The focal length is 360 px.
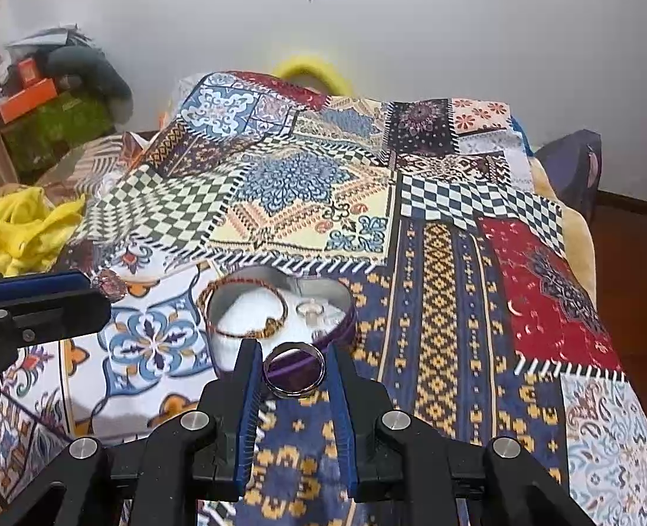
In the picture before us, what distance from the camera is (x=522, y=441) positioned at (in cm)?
16.9

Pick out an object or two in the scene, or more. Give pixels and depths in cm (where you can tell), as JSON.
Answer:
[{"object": "plain silver band", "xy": [294, 371]}, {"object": "tin", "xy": [345, 326], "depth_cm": 22.2}, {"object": "patchwork quilt", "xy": [448, 285], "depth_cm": 27.3}]

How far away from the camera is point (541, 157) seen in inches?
47.89

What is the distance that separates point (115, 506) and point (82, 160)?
1.26 meters

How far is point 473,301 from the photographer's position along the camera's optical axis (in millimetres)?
257

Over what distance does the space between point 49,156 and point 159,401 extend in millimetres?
1633

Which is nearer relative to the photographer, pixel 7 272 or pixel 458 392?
pixel 458 392

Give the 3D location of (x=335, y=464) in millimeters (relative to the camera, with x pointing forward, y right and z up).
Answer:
(175, 8, -108)

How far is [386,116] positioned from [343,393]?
2.522ft

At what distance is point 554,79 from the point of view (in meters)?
1.11

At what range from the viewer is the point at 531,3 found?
36.84 inches

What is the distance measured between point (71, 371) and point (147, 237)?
0.567 feet

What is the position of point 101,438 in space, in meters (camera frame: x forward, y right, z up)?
(0.172, -0.132, -0.108)

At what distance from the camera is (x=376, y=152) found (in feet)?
2.06

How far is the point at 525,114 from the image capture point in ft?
4.10

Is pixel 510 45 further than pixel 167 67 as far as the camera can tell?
No

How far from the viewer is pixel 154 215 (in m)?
0.37

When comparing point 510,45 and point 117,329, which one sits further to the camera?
point 510,45
